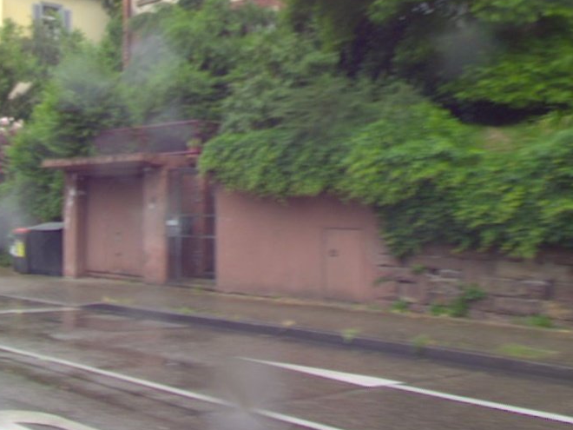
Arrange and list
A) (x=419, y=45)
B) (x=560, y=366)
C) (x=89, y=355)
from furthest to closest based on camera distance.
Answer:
(x=89, y=355)
(x=419, y=45)
(x=560, y=366)

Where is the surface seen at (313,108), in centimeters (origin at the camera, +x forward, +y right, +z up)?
(1356, 38, 160)

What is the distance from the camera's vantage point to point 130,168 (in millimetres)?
16616

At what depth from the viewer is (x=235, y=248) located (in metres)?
14.8

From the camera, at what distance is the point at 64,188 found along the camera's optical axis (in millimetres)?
18278

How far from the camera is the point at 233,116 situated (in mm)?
15158

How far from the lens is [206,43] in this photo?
1955cm

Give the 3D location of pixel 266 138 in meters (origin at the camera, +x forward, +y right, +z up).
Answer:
(13.92, -0.33, 1.18)

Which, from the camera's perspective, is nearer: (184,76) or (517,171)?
(517,171)

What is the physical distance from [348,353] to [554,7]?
22.8 ft

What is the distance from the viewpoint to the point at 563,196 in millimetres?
10653

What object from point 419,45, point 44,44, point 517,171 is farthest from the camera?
point 44,44

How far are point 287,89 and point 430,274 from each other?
14.0 feet

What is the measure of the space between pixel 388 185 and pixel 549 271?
7.63 feet

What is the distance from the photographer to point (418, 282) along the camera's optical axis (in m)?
12.4

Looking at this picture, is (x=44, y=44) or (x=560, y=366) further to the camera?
(x=44, y=44)

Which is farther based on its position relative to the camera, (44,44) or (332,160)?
(44,44)

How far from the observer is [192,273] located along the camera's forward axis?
16.6m

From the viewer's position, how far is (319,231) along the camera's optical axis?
13.6 metres

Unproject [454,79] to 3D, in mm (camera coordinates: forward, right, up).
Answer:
(15420, 2814, 2262)

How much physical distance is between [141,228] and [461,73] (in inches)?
257

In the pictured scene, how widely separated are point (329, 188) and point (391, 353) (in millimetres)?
3775

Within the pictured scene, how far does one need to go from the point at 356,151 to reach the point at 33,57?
76.6 feet
